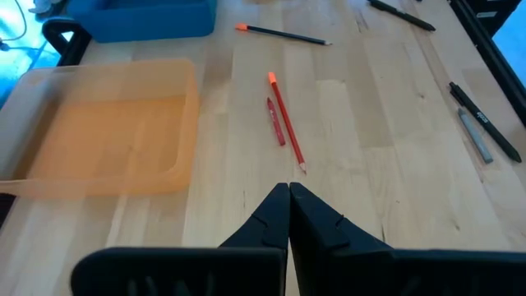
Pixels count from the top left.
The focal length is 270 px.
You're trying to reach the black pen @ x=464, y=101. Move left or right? right
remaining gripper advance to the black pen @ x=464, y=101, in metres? 0.300 metres
